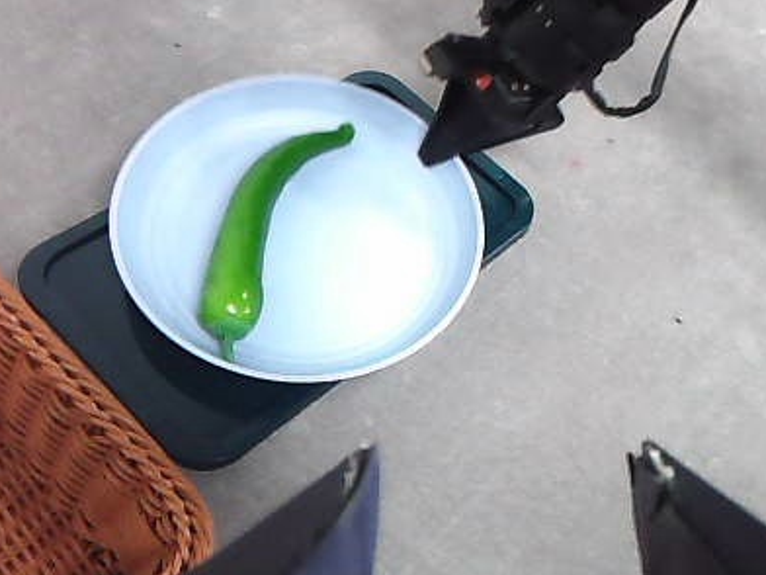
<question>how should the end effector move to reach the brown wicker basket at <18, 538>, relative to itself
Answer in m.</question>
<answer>left 0.219 metres; down 0.170 metres; forward 0.221 metres</answer>
